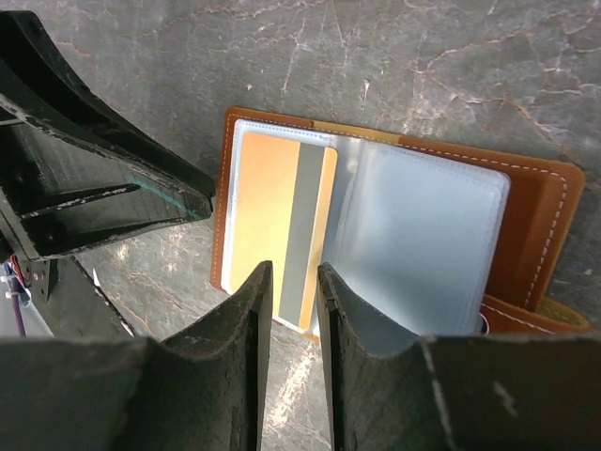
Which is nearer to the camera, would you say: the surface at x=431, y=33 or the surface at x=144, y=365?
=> the surface at x=144, y=365
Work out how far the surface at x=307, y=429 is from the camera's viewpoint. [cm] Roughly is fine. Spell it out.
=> twenty centimetres
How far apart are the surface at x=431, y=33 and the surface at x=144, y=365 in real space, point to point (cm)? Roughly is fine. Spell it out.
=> fourteen centimetres
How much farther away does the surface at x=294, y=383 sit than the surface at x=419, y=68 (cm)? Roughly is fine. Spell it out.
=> six centimetres
